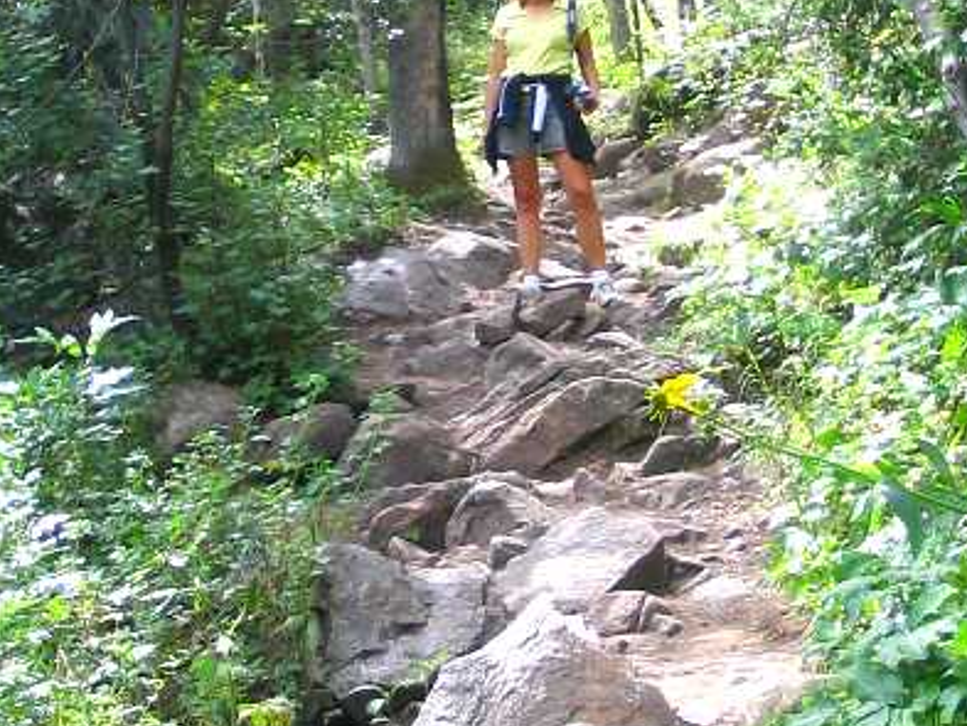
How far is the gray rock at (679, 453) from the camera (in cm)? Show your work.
Edge pixels: (643, 457), (720, 444)
True size: about 33.1 cm
Size in pixels = sqrt((720 - 643)^2 + (457 - 444)^2) = 78 px
Focal length: about 1900 px
Distance from the camera = focal length * true size / size in pixels = 1900 * 33.1 / 78 = 806.3 cm
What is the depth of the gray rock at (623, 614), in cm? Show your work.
Edge pixels: (586, 615), (654, 615)
True size: about 22.1 cm
Size in pixels = 654 - 586 = 68 px
Distance from the camera = focal length * true size / size in pixels = 1900 * 22.1 / 68 = 617.5 cm
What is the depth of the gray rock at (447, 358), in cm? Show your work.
Edge pixels: (411, 373), (483, 349)
True size: about 41.3 cm
Size in pixels = sqrt((483 - 411)^2 + (373 - 349)^2) = 76 px
Distance from the camera = focal length * true size / size in pixels = 1900 * 41.3 / 76 = 1032.5 cm
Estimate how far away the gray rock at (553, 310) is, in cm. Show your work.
Edge pixels: (514, 313), (585, 313)
True size: about 38.9 cm
Size in pixels = 585 - 514 = 71 px
Distance from the camera = focal length * true size / size in pixels = 1900 * 38.9 / 71 = 1041.0 cm
